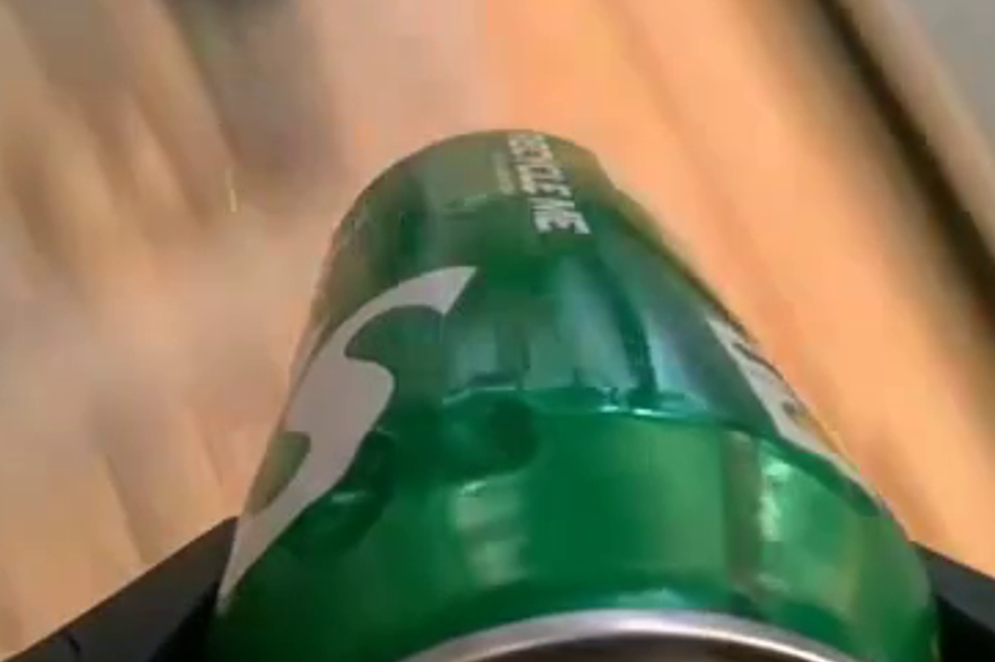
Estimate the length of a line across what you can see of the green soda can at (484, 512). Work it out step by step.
Real span ≈ 5.8 cm
Edge pixels: (246, 512), (886, 512)
Apparent span = 886 − 246 = 640 px
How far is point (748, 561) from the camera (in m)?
0.068
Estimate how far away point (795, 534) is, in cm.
7.1
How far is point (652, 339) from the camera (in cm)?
8.5
